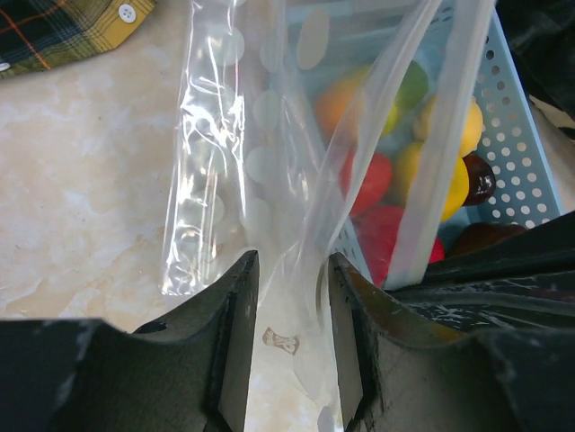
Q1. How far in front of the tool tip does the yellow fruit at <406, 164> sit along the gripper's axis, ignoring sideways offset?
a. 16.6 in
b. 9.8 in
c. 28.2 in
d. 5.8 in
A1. d

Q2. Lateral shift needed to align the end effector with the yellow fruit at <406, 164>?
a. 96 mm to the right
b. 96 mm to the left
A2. a

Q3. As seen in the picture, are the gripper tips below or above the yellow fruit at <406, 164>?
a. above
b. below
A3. b

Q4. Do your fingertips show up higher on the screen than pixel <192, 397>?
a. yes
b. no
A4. a

